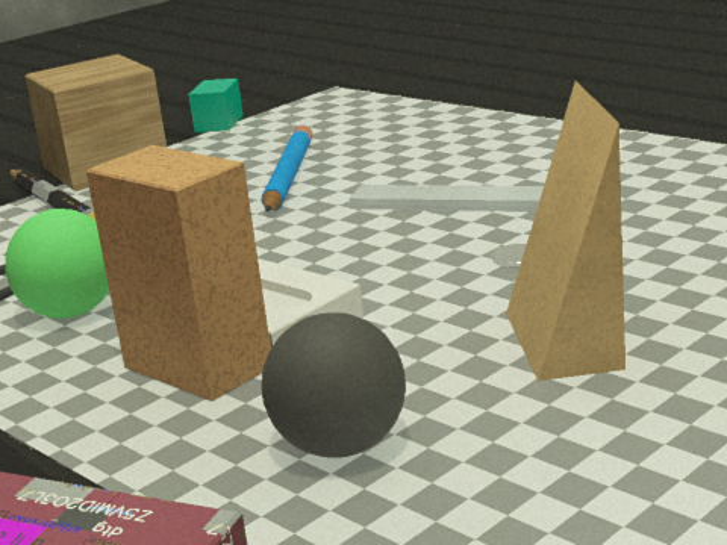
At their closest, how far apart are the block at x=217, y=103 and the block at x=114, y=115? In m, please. 0.04
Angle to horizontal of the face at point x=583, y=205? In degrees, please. 71
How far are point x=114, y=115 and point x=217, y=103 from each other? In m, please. 0.08
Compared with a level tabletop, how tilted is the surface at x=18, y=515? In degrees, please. 0
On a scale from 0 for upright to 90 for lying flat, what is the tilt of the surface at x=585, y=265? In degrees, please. 0
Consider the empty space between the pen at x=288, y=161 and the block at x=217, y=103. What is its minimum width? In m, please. 0.06
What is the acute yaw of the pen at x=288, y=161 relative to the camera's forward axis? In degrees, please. 8
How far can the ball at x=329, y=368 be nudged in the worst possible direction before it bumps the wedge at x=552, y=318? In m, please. 0.05
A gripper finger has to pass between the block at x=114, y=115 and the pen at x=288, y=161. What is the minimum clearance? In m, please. 0.06
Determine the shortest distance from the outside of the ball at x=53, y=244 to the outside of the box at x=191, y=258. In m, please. 0.04
